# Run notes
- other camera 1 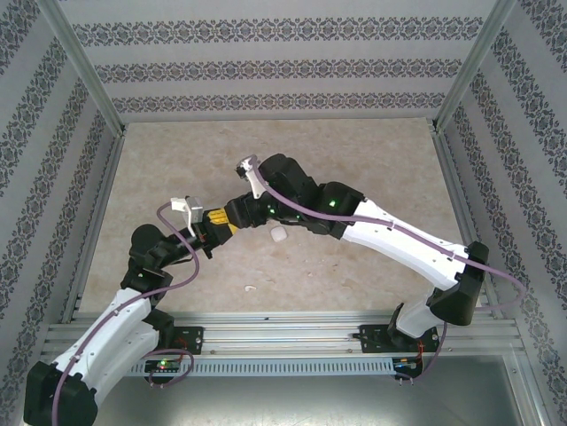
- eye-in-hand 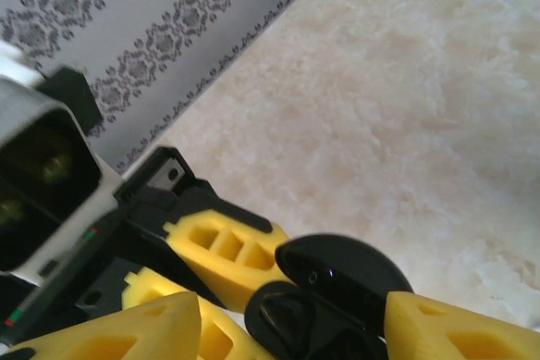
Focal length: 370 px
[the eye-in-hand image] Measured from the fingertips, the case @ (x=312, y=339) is 1.7 centimeters away.
